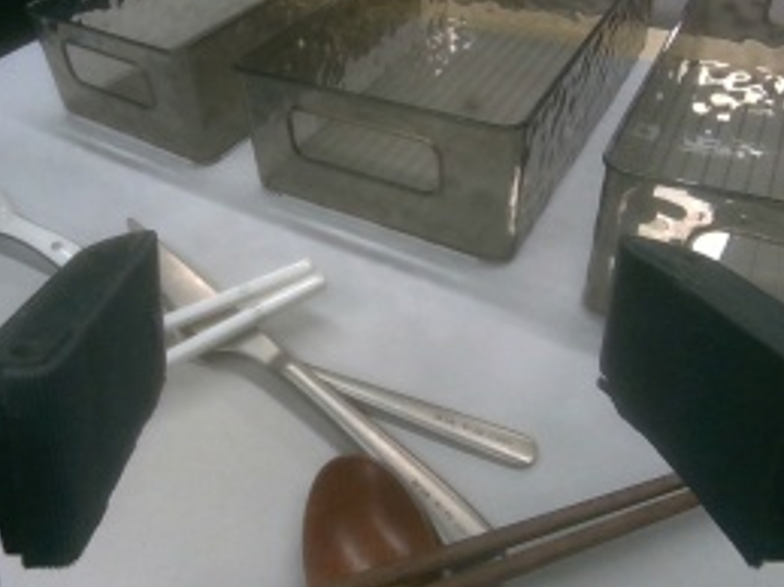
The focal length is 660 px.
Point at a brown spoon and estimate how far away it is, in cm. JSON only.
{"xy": [364, 527], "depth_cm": 20.4}
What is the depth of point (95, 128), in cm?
45.5
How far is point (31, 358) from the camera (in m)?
0.066
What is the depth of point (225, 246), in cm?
34.4
